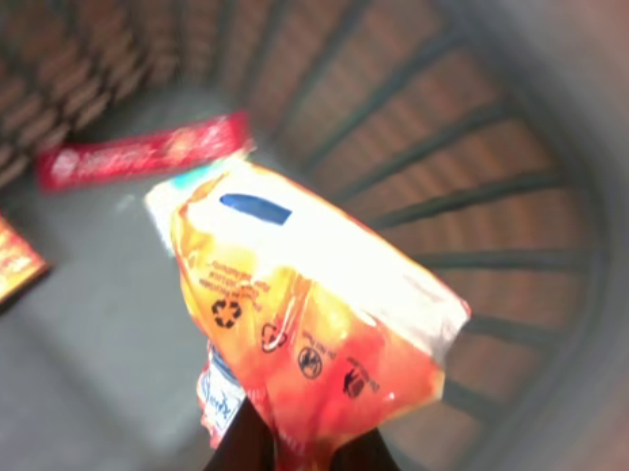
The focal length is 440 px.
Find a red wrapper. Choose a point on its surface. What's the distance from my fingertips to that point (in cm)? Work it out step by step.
Where the fingertips would meet: at (301, 400), depth ≈ 9.5 cm
Red wrapper: at (80, 164), depth ≈ 32.7 cm
Forward = object depth - fingertip depth = 32.7 - 9.5 = 23.2 cm
Right of the fingertips ≈ -16.7 cm
Down from the fingertips ≈ -9.4 cm
Total distance = sqrt(forward^2 + right^2 + down^2) = sqrt(23.2^2 + (-16.7)^2 + (-9.4)^2) = 30.1 cm
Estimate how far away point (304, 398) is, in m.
0.066
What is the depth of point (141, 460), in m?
0.340
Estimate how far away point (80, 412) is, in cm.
33.2
